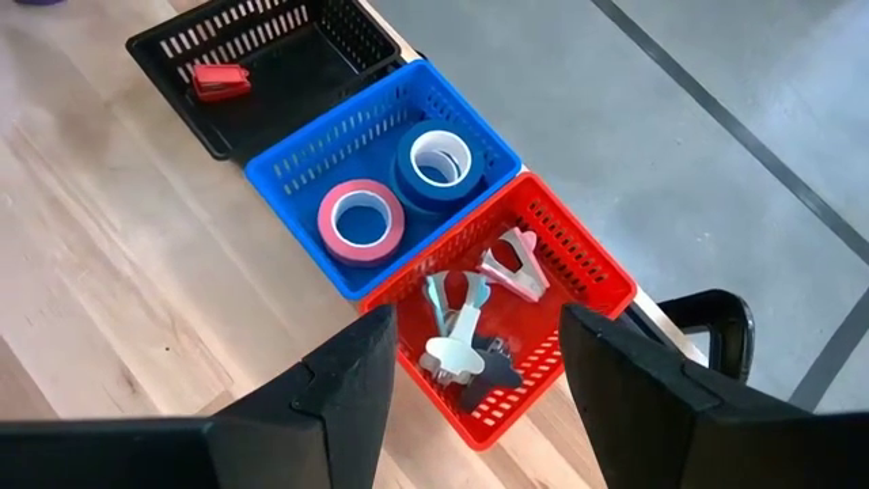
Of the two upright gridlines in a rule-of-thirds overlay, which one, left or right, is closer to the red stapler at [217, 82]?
left
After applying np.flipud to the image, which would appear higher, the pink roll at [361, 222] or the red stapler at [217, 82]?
the pink roll
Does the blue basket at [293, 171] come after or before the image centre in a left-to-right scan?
before
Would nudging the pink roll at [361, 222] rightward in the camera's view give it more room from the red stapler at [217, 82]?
yes
